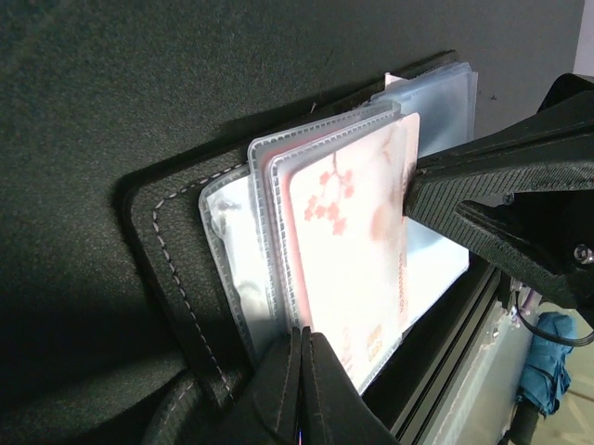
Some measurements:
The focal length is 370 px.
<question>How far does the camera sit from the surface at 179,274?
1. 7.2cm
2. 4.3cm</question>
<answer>1</answer>
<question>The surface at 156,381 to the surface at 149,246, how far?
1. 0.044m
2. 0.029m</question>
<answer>2</answer>
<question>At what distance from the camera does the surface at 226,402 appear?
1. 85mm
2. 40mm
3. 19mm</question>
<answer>1</answer>
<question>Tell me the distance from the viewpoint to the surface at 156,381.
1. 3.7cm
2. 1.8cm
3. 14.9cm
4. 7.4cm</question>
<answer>4</answer>
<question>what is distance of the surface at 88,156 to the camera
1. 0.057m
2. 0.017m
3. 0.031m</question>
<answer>1</answer>
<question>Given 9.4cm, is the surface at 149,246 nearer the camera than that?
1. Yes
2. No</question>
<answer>1</answer>
